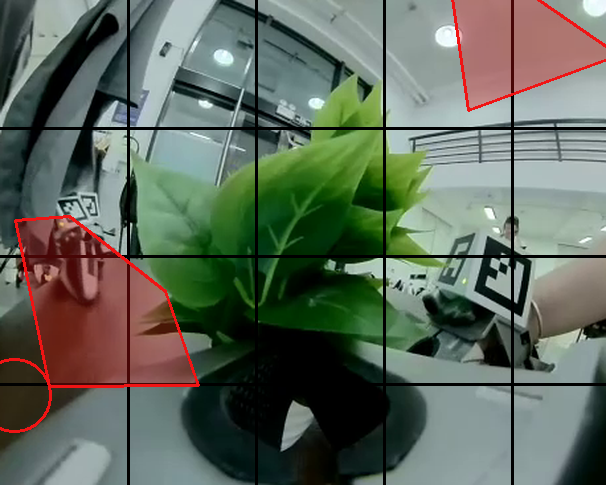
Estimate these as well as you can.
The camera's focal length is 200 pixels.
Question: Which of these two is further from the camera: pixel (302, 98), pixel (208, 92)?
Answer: pixel (302, 98)

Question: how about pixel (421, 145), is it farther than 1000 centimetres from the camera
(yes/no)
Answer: no

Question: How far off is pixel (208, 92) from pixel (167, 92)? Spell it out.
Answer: fifty-four centimetres

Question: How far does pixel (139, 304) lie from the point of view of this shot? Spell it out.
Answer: thirty-two centimetres

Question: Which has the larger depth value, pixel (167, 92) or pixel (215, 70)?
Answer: pixel (215, 70)

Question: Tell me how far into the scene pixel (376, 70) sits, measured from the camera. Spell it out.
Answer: three hundred thirty-two centimetres

